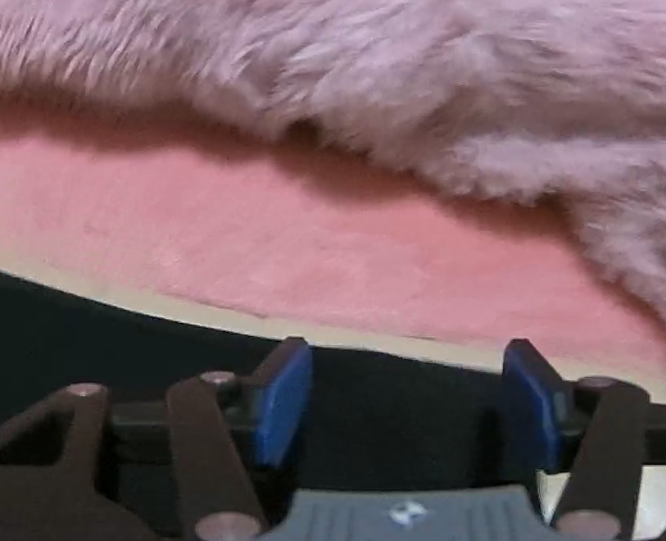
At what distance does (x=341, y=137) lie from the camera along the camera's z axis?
277mm

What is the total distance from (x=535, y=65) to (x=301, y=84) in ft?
0.331

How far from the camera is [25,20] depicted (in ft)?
0.801

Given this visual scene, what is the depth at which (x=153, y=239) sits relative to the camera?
0.263m

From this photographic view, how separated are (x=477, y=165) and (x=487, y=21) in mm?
65

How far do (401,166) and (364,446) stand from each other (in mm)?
139

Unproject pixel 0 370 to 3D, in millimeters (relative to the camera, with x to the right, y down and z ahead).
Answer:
(-120, 38, 196)

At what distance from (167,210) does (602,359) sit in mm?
206

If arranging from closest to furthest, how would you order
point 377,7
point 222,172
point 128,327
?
1. point 128,327
2. point 377,7
3. point 222,172

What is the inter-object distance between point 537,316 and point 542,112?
0.299 ft

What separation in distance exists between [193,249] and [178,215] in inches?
0.75

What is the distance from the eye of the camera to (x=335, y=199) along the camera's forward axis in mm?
283

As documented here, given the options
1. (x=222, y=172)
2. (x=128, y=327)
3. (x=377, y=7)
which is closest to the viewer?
(x=128, y=327)

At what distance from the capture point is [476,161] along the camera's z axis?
0.876 feet

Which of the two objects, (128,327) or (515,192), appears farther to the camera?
(515,192)

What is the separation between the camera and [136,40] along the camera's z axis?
0.248m

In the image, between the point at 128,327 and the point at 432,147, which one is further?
the point at 432,147

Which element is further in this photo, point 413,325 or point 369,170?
point 369,170

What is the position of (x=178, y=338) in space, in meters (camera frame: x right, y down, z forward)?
(-0.058, 0.026, 0.224)

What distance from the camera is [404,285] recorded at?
0.266 metres

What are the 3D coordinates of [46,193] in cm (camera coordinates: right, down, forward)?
(-13.4, -3.2, 26.4)

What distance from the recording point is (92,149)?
0.908 feet

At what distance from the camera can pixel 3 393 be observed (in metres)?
0.190
